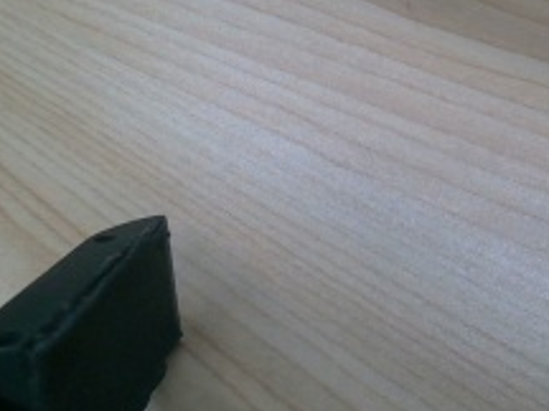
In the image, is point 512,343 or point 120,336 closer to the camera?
point 120,336

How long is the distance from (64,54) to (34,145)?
0.03 m

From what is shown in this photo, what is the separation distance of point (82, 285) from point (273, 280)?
0.04 metres

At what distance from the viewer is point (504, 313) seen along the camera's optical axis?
3.78 inches

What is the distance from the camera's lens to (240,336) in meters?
0.10

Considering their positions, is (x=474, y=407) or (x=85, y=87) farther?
(x=85, y=87)

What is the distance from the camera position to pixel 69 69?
13.7cm

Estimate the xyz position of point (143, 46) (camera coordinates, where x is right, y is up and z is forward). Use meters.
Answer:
(-0.030, 0.038, 0.138)

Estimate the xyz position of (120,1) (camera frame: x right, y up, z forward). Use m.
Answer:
(-0.038, 0.052, 0.146)

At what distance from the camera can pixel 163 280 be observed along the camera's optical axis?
8.4cm

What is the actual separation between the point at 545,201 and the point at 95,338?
8.5 centimetres

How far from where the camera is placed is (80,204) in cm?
12.0

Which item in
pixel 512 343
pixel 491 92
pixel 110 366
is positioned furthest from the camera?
pixel 491 92

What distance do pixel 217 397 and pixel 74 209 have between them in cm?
4.9

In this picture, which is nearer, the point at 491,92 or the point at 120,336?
the point at 120,336

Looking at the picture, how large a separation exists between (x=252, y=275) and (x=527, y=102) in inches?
2.78

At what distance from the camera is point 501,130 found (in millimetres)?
114

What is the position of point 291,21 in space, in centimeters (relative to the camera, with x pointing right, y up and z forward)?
(0.4, 4.5, 13.6)

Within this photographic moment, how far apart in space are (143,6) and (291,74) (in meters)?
0.04

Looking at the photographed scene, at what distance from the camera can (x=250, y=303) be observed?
0.10 m

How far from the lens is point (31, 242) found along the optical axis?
117mm

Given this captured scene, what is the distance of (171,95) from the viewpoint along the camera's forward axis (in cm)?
13.0

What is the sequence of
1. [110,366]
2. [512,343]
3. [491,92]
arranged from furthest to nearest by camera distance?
[491,92]
[512,343]
[110,366]
